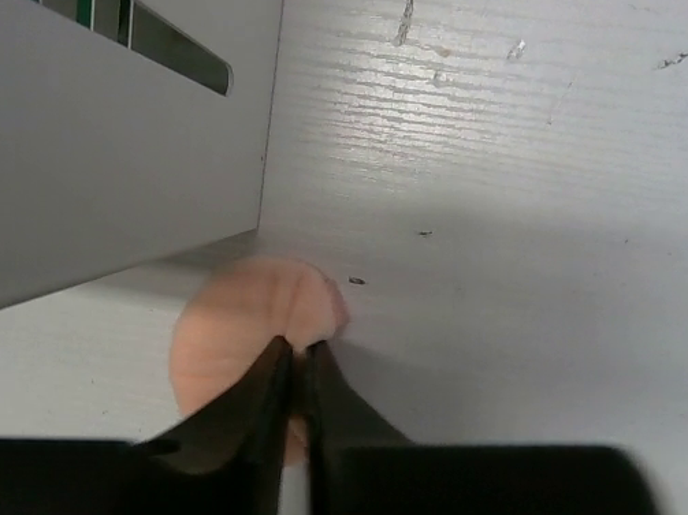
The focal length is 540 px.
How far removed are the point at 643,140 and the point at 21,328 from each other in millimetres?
181

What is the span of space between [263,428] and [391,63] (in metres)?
0.096

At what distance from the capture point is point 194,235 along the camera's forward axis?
0.330 ft

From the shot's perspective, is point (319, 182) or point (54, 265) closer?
point (54, 265)

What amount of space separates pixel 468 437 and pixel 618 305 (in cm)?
5.3

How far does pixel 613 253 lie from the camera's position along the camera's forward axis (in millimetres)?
138

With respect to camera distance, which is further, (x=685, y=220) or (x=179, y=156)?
(x=685, y=220)

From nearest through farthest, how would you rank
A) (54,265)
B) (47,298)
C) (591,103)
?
(54,265) < (591,103) < (47,298)

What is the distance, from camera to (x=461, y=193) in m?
0.140

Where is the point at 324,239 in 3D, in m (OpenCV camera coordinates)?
(-0.005, -0.005, 0.145)

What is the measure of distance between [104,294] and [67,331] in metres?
0.018

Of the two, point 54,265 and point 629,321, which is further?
point 629,321

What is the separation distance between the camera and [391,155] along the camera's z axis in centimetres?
14.0

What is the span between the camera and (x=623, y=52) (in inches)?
5.17

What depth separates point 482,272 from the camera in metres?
0.142

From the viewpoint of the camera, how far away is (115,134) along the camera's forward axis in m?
0.068

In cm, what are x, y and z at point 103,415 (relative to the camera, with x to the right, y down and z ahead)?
(-7.5, 4.9, 16.0)

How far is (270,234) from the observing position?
0.146m

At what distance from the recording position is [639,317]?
0.139 m

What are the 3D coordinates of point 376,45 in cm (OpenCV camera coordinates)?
(0.8, -5.3, 13.7)

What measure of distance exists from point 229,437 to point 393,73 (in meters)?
0.099

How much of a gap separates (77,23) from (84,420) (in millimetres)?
140

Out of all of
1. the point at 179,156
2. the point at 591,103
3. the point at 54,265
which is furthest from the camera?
the point at 591,103
